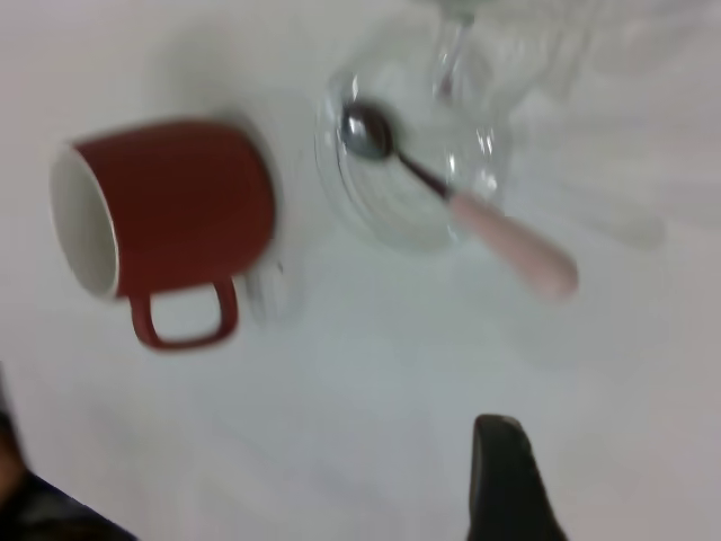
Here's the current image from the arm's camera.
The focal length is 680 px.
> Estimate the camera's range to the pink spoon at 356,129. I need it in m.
0.301 m
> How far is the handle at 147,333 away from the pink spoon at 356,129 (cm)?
15.0 cm
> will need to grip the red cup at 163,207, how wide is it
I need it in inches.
4.3 in
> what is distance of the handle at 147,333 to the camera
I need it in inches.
13.8 in
